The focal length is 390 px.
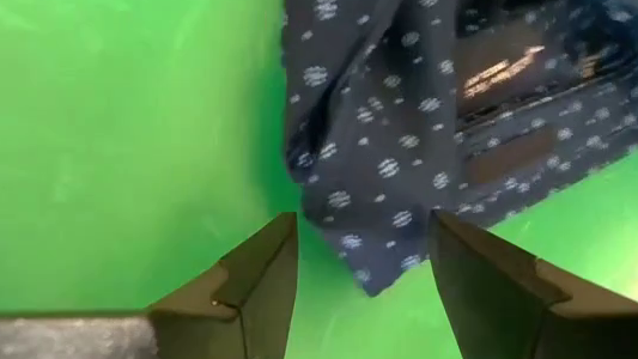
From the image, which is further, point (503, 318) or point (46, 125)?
point (46, 125)

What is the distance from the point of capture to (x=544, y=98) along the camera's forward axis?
169mm

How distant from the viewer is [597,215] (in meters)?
0.19

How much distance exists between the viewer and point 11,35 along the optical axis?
0.434 feet

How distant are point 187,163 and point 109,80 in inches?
1.58

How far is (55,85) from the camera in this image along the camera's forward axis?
0.13 meters

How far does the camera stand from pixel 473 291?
80 mm

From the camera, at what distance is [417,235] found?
0.463 feet

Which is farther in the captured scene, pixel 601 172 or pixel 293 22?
pixel 601 172

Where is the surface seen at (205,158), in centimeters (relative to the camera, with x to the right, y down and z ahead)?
(-4.2, -0.8, 14.4)

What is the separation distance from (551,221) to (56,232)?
207 millimetres

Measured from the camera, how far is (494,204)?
16.2cm

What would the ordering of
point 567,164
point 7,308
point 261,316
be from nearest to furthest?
1. point 261,316
2. point 7,308
3. point 567,164

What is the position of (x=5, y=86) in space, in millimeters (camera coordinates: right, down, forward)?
(-106, -31, 130)

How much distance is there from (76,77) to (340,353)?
140 mm

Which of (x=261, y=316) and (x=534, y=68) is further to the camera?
(x=534, y=68)

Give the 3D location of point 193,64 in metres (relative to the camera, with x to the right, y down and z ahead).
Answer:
(-0.048, -0.044, 0.147)

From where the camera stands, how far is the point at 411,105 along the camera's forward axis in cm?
14.1

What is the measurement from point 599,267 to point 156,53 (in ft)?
0.74

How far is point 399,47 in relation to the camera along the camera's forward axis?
0.14 m

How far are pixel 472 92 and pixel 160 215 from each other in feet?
0.43

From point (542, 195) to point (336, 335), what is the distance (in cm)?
10.7

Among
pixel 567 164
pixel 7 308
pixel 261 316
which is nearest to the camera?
pixel 261 316
